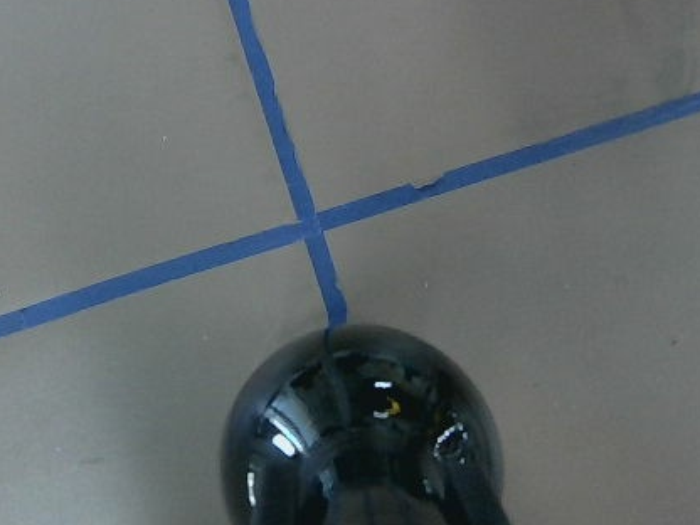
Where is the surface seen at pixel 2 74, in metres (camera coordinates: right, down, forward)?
(-0.170, -0.092, 0.371)

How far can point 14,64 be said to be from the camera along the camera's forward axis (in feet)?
1.220

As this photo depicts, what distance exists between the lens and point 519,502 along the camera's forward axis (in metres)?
0.378

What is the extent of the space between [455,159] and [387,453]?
24.6cm

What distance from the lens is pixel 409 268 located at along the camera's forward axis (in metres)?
0.383

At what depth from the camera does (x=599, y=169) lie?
396 millimetres

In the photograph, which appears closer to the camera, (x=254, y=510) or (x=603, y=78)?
(x=254, y=510)

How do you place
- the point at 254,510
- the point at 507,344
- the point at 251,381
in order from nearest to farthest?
the point at 254,510
the point at 251,381
the point at 507,344

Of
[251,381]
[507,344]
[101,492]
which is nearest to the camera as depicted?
[251,381]

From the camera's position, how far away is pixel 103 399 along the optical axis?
0.363 metres

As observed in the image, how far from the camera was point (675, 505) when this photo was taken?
386mm

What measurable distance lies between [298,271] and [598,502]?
0.180 meters

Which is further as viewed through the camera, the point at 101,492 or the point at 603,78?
the point at 603,78

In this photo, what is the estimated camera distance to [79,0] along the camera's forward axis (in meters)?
0.378

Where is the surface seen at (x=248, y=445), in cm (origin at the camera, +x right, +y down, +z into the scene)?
(-2.6, 4.7, 20.0)

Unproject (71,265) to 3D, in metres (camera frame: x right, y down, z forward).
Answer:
(-0.133, 0.001, 0.367)

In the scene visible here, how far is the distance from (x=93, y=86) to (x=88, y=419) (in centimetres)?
16.1

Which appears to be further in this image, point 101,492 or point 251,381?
point 101,492

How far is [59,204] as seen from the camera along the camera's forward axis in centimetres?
36.9

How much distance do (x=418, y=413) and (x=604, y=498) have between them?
231 millimetres

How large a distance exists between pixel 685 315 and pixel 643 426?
0.059 metres

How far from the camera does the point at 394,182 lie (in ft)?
1.265

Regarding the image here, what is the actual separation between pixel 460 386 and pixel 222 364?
185 mm
